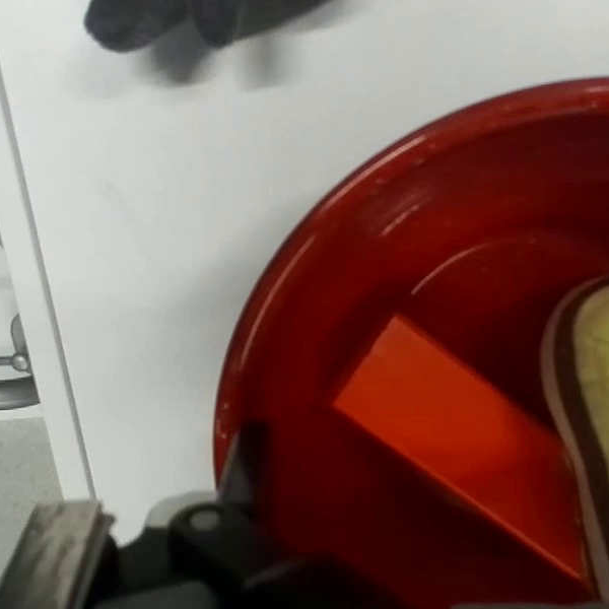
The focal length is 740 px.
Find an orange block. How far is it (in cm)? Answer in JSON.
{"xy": [415, 397], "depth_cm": 18.2}
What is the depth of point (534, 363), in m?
0.204
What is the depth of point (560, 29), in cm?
18.3
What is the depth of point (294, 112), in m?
0.193
